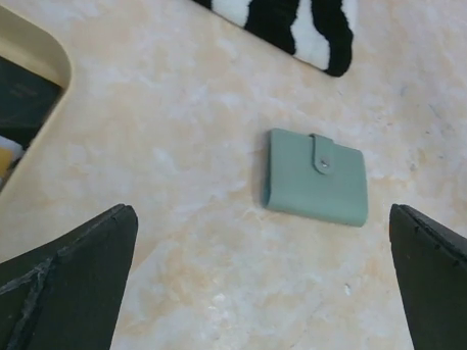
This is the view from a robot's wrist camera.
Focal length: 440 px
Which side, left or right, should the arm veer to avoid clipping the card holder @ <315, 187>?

Left

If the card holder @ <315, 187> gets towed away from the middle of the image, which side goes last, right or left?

Left

